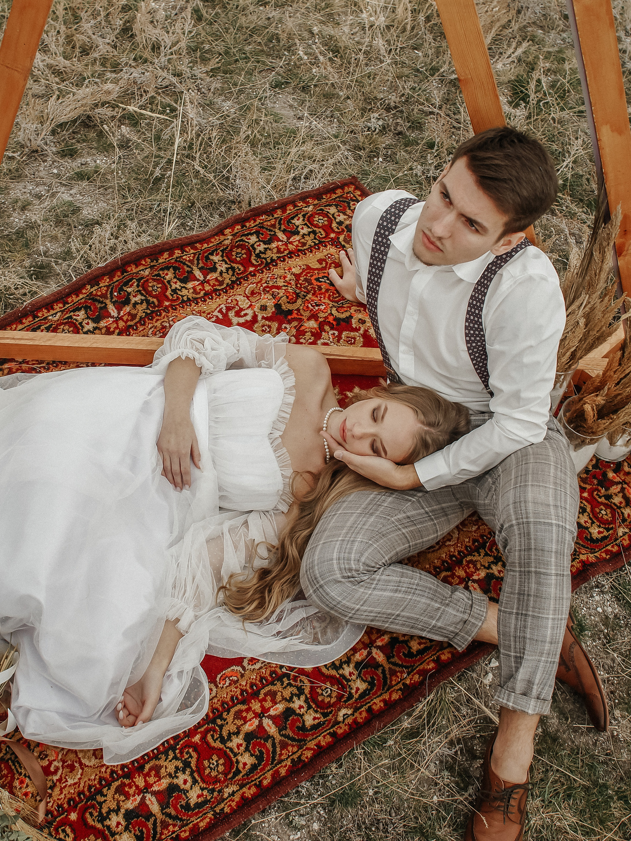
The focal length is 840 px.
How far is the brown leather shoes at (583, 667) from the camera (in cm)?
165.0
